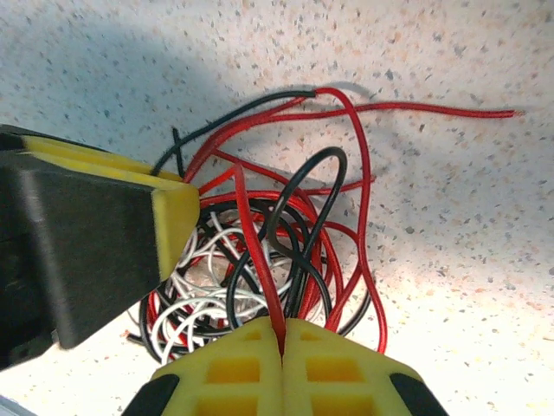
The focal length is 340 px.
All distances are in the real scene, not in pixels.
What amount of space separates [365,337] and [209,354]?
11.5 centimetres

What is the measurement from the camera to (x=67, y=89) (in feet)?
0.65

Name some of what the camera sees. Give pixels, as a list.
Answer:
- red cable (256, 247)
- white cable (207, 300)

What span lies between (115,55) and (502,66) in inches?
7.83

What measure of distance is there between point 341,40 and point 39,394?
269 millimetres

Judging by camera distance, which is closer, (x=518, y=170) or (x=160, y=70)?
(x=518, y=170)

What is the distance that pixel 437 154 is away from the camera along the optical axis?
0.514 ft

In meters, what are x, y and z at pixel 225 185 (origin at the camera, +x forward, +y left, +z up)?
(0.179, 0.028, 0.014)

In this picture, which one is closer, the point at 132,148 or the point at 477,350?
the point at 477,350

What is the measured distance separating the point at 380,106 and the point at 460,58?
0.04 meters

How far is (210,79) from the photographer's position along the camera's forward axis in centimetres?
17.9

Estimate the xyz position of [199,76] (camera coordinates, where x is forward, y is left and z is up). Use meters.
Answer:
(0.181, 0.042, 0.072)

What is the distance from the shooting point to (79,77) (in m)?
0.20

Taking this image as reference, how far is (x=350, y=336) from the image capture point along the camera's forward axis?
0.17m

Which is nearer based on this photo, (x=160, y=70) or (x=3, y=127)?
(x=3, y=127)

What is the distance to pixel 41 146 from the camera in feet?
0.39

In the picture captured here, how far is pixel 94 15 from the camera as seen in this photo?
19.3 centimetres

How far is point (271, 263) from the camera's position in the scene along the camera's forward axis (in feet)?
0.55
